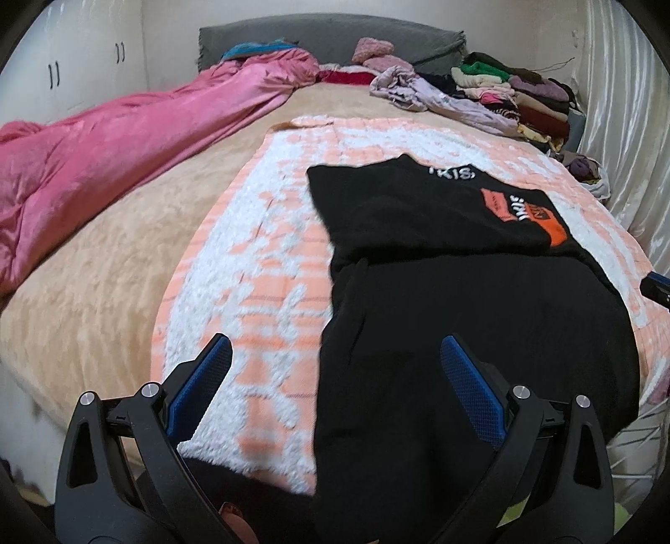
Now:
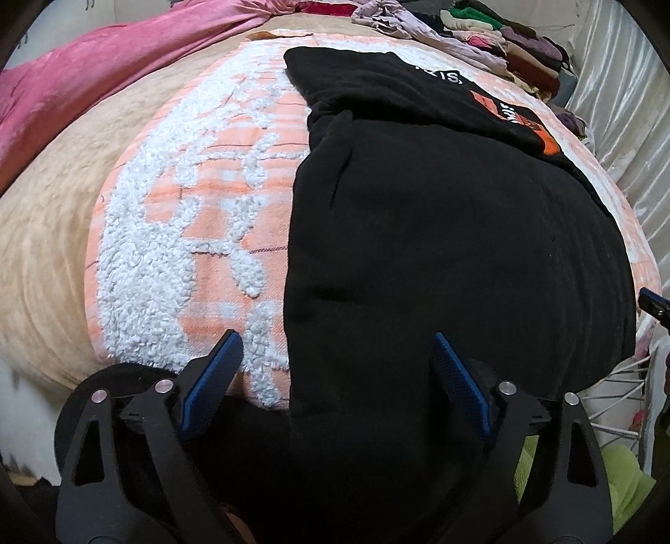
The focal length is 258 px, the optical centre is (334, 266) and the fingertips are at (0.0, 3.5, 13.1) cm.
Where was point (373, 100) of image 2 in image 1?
[386, 245]
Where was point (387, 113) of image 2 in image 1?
[400, 253]
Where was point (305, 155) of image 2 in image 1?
[328, 317]
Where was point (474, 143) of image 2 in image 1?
[479, 268]
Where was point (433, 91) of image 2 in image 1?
[443, 210]
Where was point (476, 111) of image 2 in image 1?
[485, 227]
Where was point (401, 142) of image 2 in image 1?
[408, 292]
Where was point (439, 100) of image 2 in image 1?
[449, 223]
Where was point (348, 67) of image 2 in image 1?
[365, 194]
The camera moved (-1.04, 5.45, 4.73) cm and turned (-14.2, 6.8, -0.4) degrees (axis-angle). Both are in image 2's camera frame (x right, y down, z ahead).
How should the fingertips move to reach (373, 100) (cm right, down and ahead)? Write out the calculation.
Match in image 1: (386, 245)
Lens distortion: too large to triangulate
Depth by eye ≈ 16.5 cm
Right of the camera ≈ 3.0 cm
Down from the camera ≈ -12.6 cm
From the fingertips = (right, down, depth) - fingertips = (3.0, -12.6, 16.5) - (0.0, 3.5, 13.1) = (3.0, -16.1, 3.4) cm
Would the fingertips close on that exact spot? no
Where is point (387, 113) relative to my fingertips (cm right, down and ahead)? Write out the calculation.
Match in image 1: (400, 253)
Lens distortion: too large to triangulate
Depth by eye ≈ 17.3 cm
Right of the camera ≈ 4.2 cm
Down from the camera ≈ -11.9 cm
From the fingertips = (right, down, depth) - fingertips = (4.2, -11.9, 17.3) - (0.0, 3.5, 13.1) = (4.2, -15.4, 4.2) cm
Would the fingertips close on that exact spot? no
